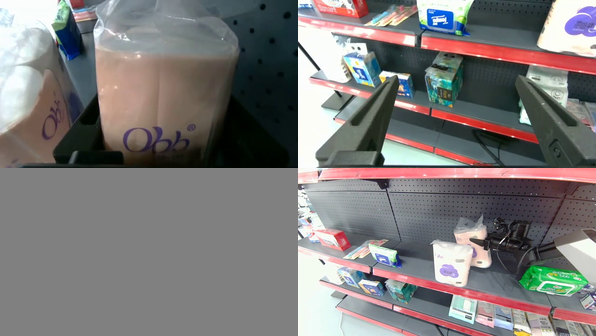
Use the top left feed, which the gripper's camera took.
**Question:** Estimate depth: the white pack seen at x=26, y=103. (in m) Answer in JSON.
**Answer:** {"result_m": 0.114}

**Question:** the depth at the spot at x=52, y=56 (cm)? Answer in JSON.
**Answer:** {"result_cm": 17.1}

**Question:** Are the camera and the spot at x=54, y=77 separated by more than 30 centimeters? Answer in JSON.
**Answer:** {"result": false}

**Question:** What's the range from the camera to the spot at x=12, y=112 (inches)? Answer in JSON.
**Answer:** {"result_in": 4.2}

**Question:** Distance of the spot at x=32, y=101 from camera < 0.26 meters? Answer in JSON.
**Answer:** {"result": true}

